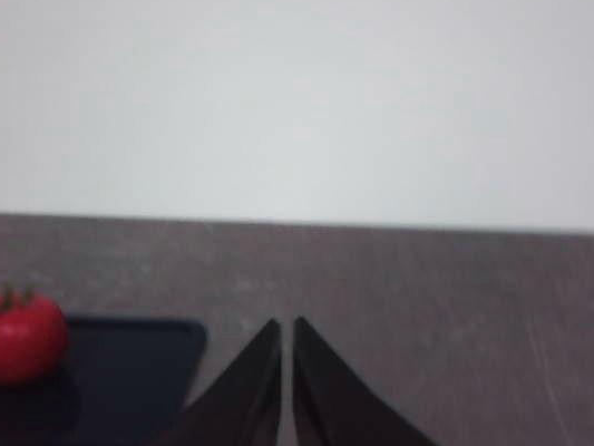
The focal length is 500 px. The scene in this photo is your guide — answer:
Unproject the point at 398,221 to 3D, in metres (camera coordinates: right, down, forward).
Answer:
(0.151, -0.003, 0.752)

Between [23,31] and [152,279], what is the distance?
1.263ft

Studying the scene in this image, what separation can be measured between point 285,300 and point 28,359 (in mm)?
257

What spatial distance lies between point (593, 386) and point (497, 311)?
0.121m

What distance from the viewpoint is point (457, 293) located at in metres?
0.579

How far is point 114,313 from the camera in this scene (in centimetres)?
52.0

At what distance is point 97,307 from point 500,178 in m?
0.559

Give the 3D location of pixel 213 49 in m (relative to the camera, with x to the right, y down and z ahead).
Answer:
(-0.112, -0.232, 0.668)

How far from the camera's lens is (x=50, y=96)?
2.278ft

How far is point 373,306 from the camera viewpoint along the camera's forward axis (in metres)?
0.548

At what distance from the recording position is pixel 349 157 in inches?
28.26

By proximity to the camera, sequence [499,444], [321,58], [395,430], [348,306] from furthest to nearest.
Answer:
[321,58]
[348,306]
[499,444]
[395,430]

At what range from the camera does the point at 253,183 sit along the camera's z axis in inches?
28.90

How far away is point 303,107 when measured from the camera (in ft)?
2.273

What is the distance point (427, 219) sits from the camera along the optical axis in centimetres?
74.9

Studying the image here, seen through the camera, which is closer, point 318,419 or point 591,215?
point 318,419

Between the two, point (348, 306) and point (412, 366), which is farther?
point (348, 306)

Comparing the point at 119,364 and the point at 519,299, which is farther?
the point at 519,299

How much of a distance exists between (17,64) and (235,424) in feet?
2.464

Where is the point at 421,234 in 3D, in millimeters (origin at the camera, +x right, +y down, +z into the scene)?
(179, 17, 728)

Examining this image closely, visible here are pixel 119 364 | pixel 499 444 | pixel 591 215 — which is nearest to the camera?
pixel 499 444

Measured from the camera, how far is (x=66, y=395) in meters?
0.405

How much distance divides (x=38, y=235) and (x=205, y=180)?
241 mm
